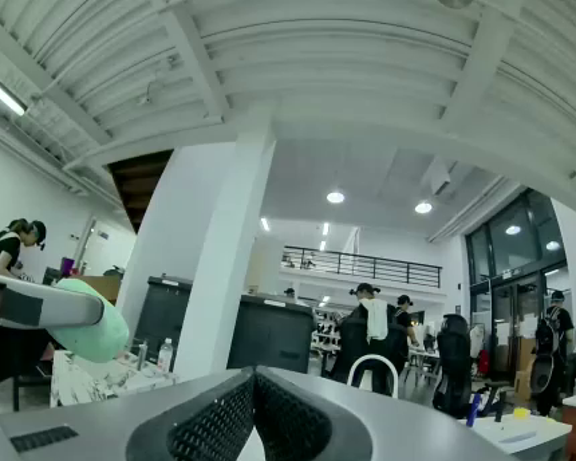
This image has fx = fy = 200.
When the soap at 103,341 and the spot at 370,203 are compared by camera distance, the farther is the spot at 370,203.
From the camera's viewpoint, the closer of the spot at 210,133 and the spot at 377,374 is the spot at 377,374.
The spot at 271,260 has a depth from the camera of 2.5 metres.
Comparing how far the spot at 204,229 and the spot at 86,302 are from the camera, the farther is the spot at 204,229.
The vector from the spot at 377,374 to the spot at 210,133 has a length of 2.4 metres.
